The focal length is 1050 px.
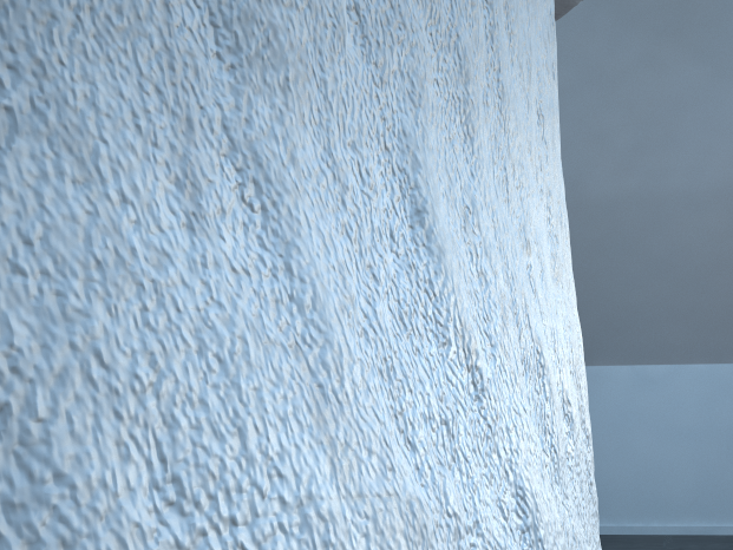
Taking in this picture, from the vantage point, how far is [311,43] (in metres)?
0.26

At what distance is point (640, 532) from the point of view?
18.7ft

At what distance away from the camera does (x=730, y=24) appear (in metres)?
4.61

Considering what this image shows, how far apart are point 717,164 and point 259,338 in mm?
5136

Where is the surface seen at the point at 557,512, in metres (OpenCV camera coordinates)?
(0.06, 0.08, 0.35)

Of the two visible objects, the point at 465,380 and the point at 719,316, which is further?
the point at 719,316

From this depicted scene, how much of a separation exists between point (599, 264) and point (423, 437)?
17.5 feet

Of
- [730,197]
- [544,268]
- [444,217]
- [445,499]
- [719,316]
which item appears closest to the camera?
[445,499]

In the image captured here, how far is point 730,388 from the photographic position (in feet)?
18.6

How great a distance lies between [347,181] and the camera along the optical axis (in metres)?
0.26

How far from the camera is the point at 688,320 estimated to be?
5563 mm

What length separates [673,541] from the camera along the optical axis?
17.9 ft

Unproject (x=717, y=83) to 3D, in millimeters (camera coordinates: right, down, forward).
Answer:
(1615, -885, 4774)

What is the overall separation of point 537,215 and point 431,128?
0.15 metres

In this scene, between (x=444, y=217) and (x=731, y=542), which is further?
(x=731, y=542)

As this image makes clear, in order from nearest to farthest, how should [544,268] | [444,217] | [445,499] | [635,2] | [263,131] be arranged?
[263,131] → [445,499] → [444,217] → [544,268] → [635,2]

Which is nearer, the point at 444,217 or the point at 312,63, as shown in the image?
the point at 312,63

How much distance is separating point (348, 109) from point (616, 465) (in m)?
5.77

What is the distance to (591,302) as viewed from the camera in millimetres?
5590

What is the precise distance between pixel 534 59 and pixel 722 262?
16.8ft

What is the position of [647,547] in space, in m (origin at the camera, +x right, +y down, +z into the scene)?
(1.46, 1.41, 5.28)

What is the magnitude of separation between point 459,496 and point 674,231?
17.2ft

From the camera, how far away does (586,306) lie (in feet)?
18.4
